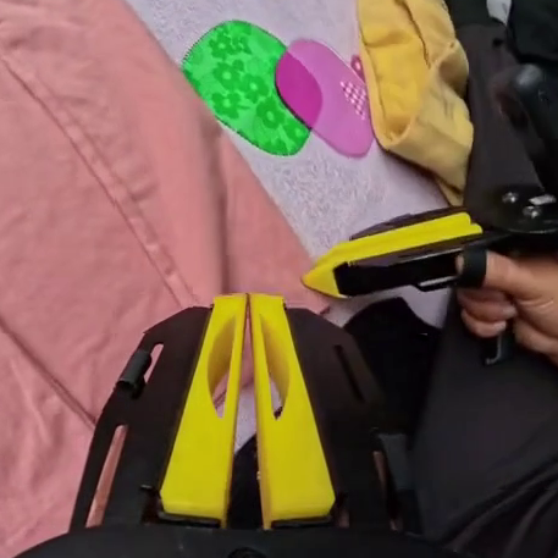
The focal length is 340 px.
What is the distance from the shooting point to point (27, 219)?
0.492 ft

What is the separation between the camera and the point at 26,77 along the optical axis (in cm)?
15.2

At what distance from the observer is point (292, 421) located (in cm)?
7.7

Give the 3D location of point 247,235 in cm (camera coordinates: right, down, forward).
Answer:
(-2.0, -2.8, 21.6)

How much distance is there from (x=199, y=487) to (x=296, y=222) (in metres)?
0.212

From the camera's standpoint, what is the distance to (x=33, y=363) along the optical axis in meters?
0.141

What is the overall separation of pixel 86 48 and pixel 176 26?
0.079 m

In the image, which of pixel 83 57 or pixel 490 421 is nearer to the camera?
pixel 83 57

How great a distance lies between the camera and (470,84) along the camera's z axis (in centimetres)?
33.8

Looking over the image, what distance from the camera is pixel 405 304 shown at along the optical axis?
0.302 m

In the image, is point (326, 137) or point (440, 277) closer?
point (440, 277)

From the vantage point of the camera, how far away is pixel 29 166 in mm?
153

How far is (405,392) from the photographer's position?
0.280m

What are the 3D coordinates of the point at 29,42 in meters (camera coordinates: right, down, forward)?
(-0.153, -0.158, 0.153)

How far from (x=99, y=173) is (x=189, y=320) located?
12.4 centimetres

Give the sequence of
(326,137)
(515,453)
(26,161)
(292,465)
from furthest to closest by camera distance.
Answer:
(326,137) → (515,453) → (26,161) → (292,465)

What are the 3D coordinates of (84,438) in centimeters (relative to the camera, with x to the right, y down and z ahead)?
(-10.0, 8.3, 14.7)

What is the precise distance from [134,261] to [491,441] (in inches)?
11.35

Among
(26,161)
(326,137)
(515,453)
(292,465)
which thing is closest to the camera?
(292,465)

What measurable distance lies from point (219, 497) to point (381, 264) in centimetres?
15.9

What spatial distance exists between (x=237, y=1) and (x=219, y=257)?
24.8 cm

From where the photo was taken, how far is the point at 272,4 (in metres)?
0.280

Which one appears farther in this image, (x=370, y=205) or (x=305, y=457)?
(x=370, y=205)
